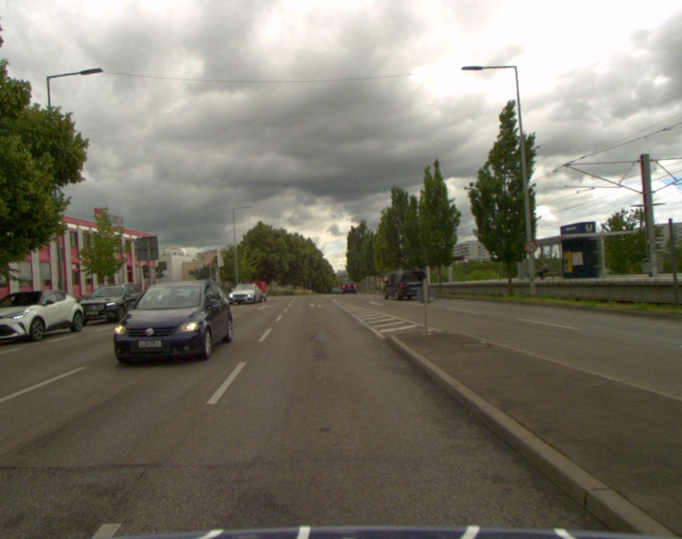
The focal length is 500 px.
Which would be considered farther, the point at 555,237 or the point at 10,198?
the point at 555,237

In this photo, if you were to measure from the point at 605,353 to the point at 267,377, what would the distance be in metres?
6.43

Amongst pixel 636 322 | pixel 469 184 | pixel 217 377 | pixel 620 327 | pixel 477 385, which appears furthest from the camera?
pixel 469 184

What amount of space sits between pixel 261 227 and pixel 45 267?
40346 mm

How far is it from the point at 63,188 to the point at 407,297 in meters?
20.1

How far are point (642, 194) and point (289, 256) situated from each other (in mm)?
55544

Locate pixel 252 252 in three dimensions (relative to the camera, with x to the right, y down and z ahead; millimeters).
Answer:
(-13602, -2474, 74378)

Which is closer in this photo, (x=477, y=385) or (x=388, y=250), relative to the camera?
(x=477, y=385)

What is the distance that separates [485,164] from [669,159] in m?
8.93

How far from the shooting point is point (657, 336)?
11953 mm

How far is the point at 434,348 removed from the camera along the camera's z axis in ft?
32.6

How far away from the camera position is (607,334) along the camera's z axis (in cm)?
1248

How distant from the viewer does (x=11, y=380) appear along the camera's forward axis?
8.44m

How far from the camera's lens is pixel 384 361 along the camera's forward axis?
933 centimetres

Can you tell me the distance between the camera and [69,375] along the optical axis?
346 inches

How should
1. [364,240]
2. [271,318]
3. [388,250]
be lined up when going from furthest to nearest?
[364,240]
[388,250]
[271,318]

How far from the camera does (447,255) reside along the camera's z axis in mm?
37907

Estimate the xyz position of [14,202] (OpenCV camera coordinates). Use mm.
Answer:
(-10169, -2062, 14805)

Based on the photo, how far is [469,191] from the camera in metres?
27.1

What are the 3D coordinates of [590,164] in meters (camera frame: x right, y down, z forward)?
(12.74, -5.38, 26.80)

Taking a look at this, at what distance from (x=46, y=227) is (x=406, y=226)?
96.3 ft

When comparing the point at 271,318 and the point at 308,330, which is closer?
the point at 308,330

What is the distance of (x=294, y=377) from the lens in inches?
323
